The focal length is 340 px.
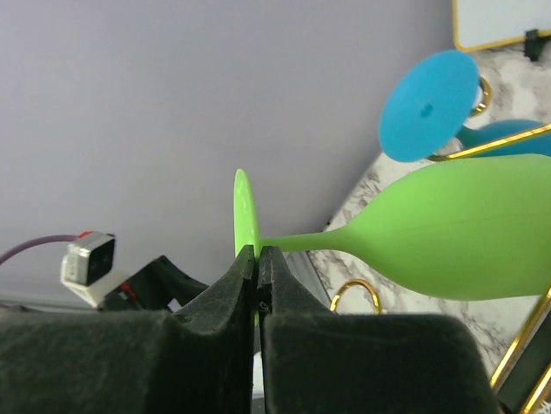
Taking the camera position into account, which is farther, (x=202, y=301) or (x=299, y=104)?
(x=299, y=104)

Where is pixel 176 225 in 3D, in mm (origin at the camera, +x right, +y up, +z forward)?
(-194, -36, 671)

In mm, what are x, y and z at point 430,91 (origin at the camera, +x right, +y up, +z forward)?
(100, 74, 220)

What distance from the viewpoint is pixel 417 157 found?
212 mm

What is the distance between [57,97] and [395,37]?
52.7cm

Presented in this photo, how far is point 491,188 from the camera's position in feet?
0.527

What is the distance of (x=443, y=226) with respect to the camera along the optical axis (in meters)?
0.157

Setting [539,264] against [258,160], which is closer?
[539,264]

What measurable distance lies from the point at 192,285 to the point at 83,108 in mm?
320

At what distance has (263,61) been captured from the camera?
0.529 meters

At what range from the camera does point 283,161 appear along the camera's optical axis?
649 millimetres

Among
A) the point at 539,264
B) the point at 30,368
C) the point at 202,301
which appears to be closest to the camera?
the point at 30,368

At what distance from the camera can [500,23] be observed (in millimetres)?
456

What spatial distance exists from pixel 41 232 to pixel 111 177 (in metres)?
0.168

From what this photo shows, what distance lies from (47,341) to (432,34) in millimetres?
684

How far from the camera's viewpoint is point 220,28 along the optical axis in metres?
0.487

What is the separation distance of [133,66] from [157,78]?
36mm

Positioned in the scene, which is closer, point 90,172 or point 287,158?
point 90,172

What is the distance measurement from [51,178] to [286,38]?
0.431 meters

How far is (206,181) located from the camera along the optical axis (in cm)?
63.0

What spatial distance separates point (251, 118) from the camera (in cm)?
58.0

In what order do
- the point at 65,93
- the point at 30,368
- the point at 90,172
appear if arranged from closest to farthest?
1. the point at 30,368
2. the point at 65,93
3. the point at 90,172

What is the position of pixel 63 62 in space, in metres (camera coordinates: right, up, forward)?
(-0.285, 0.194, 0.457)
